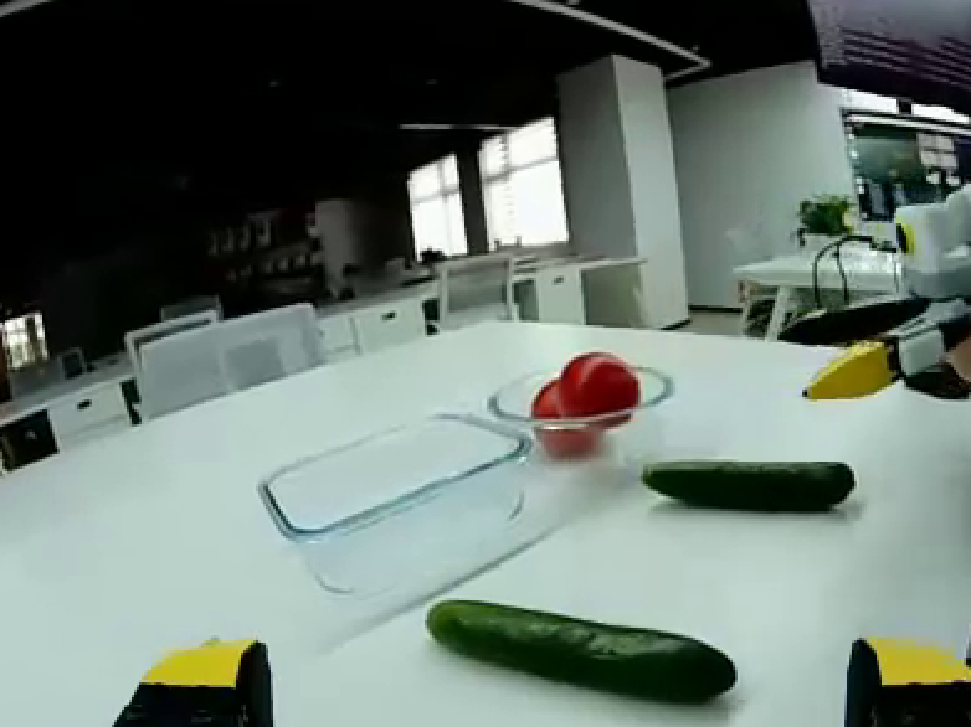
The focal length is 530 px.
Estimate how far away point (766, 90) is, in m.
4.052
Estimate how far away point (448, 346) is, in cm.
113.5
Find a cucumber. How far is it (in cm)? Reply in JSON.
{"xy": [651, 666], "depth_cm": 20.2}
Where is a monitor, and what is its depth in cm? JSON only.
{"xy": [917, 23], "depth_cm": 56.1}
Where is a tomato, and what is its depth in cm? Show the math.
Position in the image: (597, 380)
Endpoints: (560, 384), (636, 384)
Apparent size = 636 − 560 = 76 px
Actual size ≈ 6.2 cm
Distance = focal length × actual size / apparent size = 530 × 6.2 / 76 = 43.2 cm
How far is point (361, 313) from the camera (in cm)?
251.0
